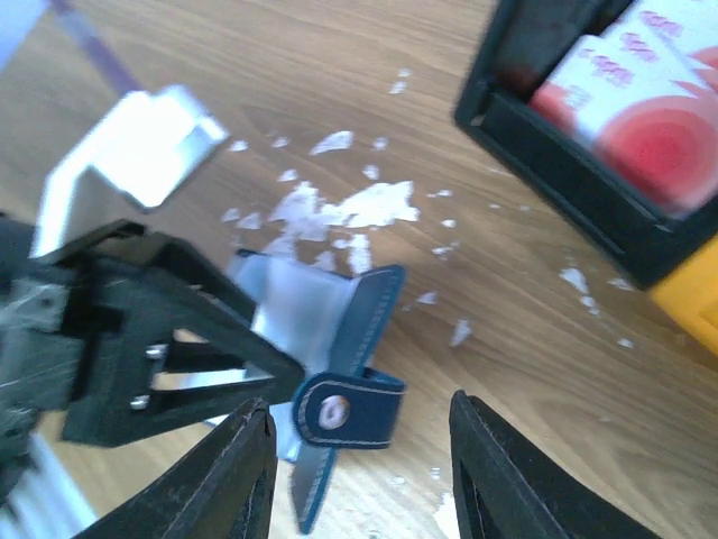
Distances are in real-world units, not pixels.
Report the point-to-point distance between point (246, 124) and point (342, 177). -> The distance is about 9.4 cm.
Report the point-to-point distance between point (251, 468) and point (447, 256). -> The distance is about 17.0 cm.
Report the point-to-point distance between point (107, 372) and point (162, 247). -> The distance is about 6.0 cm.
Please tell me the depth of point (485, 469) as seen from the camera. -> 7.5 cm from the camera.
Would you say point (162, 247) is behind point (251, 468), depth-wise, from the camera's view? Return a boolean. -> true
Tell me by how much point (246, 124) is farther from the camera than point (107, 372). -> Point (246, 124) is 16.0 cm farther back.
